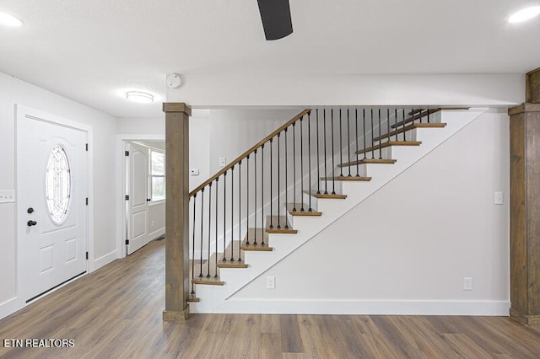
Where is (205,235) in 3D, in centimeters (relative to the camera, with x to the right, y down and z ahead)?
(-96, 83, 426)

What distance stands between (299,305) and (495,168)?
237 cm

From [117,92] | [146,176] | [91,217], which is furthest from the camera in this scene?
[146,176]

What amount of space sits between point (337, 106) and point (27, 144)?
10.6ft

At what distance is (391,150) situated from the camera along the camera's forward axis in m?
2.90

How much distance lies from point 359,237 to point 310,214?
55 cm

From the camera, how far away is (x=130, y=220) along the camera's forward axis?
497 cm

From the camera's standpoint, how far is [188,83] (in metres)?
2.72

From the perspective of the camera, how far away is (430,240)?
9.37 feet

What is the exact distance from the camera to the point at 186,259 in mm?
2758

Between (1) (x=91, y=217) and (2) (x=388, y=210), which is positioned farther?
(1) (x=91, y=217)

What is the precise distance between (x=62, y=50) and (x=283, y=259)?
103 inches

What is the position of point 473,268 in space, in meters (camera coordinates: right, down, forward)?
(2.01, 0.88, 2.83)

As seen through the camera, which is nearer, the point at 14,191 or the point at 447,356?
the point at 447,356

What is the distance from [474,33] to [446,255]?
200 centimetres

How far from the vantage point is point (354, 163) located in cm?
312

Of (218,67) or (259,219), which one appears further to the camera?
(259,219)

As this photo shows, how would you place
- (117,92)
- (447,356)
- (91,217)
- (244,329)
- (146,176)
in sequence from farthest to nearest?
(146,176), (91,217), (117,92), (244,329), (447,356)

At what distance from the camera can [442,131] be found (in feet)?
9.33

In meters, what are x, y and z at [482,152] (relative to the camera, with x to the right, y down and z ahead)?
(2.10, -0.27, 2.83)

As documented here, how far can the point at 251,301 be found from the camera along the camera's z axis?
2.86m

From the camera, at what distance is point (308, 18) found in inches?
70.9

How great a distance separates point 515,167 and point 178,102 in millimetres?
3267
